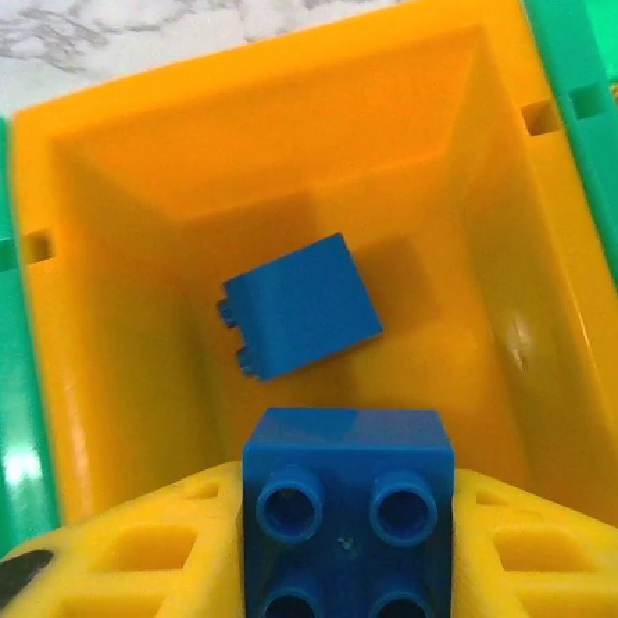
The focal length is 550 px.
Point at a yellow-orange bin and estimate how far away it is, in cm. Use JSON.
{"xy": [397, 128], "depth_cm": 15.8}
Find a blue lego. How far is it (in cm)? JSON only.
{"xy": [346, 486], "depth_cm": 8.0}
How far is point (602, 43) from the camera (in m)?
0.14
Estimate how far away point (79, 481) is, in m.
0.11
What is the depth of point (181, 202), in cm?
17.7
